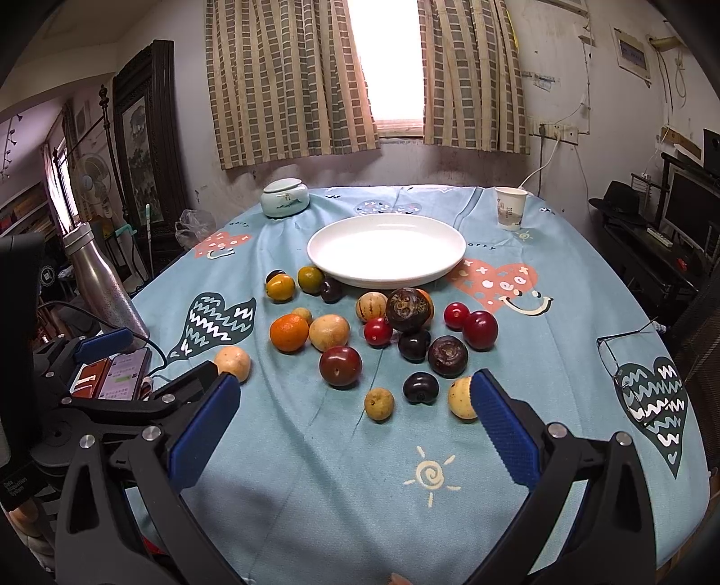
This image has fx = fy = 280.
1. Along the viewing direction, how far away is the white plate at pixel (387, 250) (cm)? Leave out the unit.
47.2
2. Compared with pixel (304, 137), is the pale yellow fruit at pixel (459, 397) farther from the camera?
no
3. In terms of distance to the camera, which is greater: pixel (501, 439) or pixel (307, 310)?
pixel (307, 310)
4. Taking depth into account, what's the distance between pixel (307, 310) and the pale yellow fruit at pixel (459, 397) (cm)? Leave out the unit.
20.8
5. In this picture, how far from the camera is pixel (511, 226) (cm)? Leave out the unit.
50.5
6. Report the depth value at pixel (267, 254). [cm] Leave out the unit.
51.8
7. Give an estimate of the distance between pixel (467, 214) and the white plate at pixel (387, 250). [cm] Leave out the unit.
26.6
